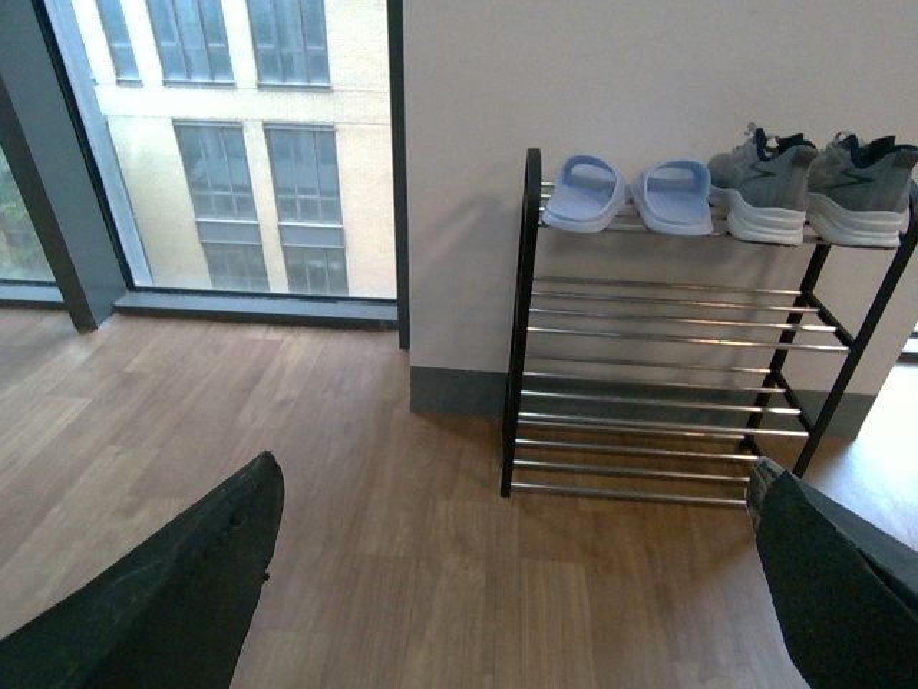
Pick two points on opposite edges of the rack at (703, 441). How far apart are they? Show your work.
True span ~ 54.1 cm
Opposite edges: (514, 322), (863, 352)
Span in the image = sqrt((863 - 514)**2 + (352 - 322)**2) = 350 px
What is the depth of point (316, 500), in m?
0.970
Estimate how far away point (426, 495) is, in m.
0.981
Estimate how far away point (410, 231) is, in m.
1.026
